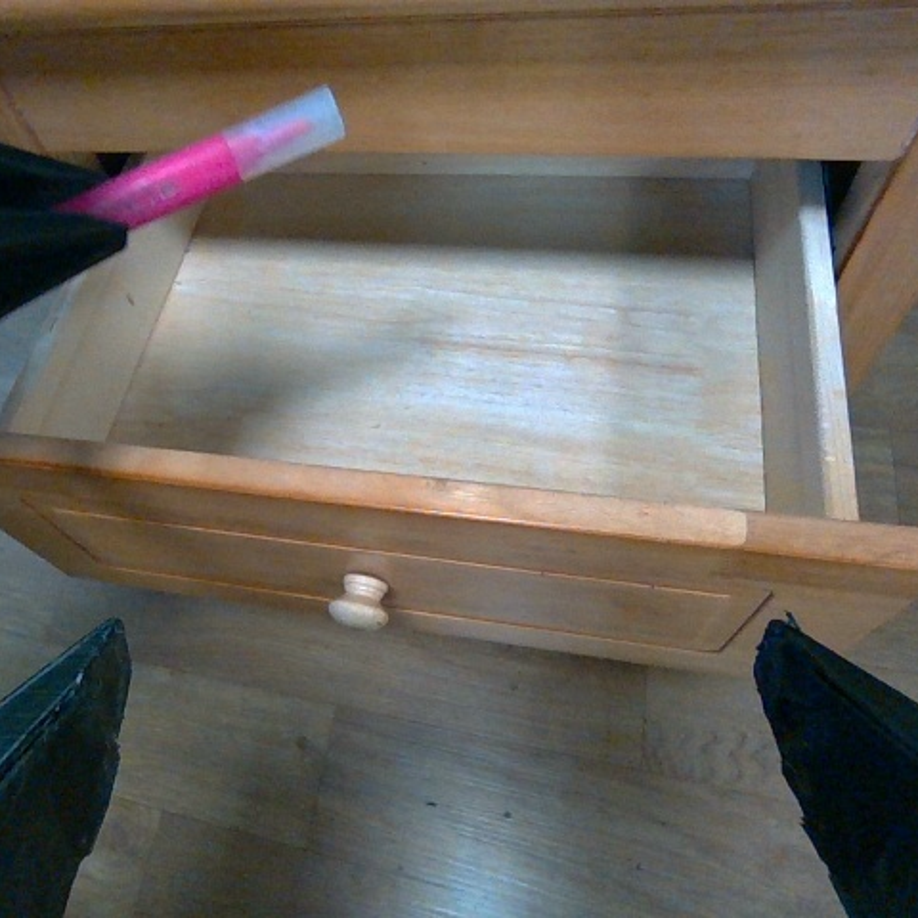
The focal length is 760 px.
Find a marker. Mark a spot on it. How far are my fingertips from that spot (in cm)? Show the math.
Where the fingertips would meet: pixel (426, 639), depth ~ 10.0 cm
Marker: pixel (203, 161), depth ~ 22.8 cm
Ahead = object depth - fingertip depth = 22.8 - 10.0 = 12.8 cm
Right of the fingertips ~ -5.7 cm
Down from the fingertips ~ -11.5 cm
Straight-line distance = sqrt(ahead**2 + right**2 + down**2) = sqrt(12.8**2 + (-5.7)**2 + (-11.5)**2) = 18.1 cm
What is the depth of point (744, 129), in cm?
28.9
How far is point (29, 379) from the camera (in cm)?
34.4
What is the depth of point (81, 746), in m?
0.086
